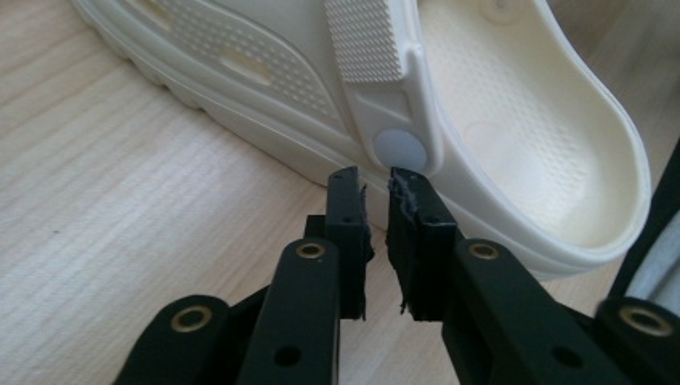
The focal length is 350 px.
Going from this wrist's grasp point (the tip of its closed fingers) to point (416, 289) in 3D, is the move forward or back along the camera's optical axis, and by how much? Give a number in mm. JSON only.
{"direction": "back", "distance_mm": 33}

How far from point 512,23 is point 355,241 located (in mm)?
112

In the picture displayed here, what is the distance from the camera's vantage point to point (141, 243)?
123 mm

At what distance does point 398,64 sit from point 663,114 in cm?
25.7

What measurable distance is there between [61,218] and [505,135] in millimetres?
161

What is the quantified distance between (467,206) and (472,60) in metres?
0.074

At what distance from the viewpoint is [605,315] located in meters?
0.058

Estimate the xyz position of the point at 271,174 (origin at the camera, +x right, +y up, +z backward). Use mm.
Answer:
(-28, 8, -142)

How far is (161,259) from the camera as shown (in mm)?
124

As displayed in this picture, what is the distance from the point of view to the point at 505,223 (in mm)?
92

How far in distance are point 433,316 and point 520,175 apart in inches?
2.87

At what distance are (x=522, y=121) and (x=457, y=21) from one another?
0.157 ft

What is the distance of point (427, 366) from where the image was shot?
0.142m

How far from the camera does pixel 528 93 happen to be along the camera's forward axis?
130 mm

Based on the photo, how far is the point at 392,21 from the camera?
6.5 cm

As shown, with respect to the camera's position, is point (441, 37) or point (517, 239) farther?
point (441, 37)

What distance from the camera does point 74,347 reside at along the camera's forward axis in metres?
0.111

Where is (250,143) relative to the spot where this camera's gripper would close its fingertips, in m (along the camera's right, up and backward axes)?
(-0.046, 0.022, -0.031)

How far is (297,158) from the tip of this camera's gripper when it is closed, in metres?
0.028

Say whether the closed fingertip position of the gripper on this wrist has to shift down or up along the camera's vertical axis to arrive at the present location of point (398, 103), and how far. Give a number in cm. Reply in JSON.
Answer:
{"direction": "up", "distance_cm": 2.1}

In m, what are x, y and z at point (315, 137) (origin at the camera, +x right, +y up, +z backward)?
(-0.007, 0.016, -0.100)

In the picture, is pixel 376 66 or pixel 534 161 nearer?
pixel 376 66

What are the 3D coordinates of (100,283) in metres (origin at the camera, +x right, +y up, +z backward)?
(-0.081, -0.031, -0.117)

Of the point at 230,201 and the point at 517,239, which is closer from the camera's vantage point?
the point at 517,239

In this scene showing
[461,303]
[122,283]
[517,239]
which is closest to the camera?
[461,303]

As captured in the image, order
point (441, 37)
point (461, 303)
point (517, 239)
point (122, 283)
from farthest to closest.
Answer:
1. point (441, 37)
2. point (122, 283)
3. point (517, 239)
4. point (461, 303)

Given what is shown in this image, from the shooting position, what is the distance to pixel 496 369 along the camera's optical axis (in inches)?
2.15
